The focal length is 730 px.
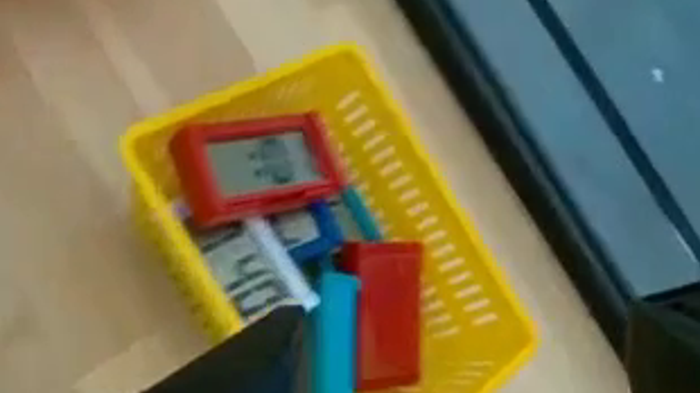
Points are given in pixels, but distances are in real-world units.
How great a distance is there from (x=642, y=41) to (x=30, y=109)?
1990 mm

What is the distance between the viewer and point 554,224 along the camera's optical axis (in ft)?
1.298

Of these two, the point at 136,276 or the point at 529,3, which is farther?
the point at 529,3

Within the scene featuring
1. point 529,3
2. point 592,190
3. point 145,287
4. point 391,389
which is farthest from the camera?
point 529,3

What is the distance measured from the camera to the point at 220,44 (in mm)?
348

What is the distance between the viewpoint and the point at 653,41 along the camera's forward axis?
6.650 feet

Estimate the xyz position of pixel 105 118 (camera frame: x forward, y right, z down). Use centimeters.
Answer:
(31.0, -10.0, -3.2)

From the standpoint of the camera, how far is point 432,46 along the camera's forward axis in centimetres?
40.5

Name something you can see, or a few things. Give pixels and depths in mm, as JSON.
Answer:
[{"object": "yellow bin", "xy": [457, 299], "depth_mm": 322}]

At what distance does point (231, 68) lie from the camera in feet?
1.137

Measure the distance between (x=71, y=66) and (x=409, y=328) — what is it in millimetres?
178

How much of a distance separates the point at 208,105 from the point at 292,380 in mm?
189

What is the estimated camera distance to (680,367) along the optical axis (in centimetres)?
8.5

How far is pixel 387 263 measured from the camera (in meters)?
0.308

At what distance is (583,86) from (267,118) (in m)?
1.669

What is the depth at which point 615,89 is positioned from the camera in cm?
187.2

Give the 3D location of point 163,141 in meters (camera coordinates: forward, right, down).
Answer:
(0.265, -0.065, -0.019)

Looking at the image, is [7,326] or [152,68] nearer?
[7,326]
